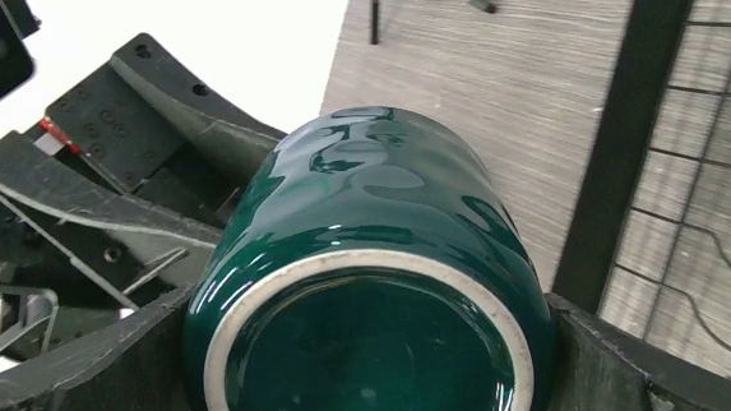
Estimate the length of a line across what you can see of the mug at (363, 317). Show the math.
Physical size ≈ 7.5 cm
Edges: (189, 396), (523, 246)
Size in the image = √((523 − 189)² + (396 − 246)²) = 366 px
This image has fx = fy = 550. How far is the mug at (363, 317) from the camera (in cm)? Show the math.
Depth = focal length × physical size / size in the image = 550 × 7.5 / 366 = 11.3 cm
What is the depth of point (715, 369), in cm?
28.4
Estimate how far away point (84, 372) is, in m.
0.087
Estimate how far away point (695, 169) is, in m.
0.297
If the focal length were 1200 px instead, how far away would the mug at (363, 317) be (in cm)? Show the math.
Depth = focal length × physical size / size in the image = 1200 × 7.5 / 366 = 24.6 cm
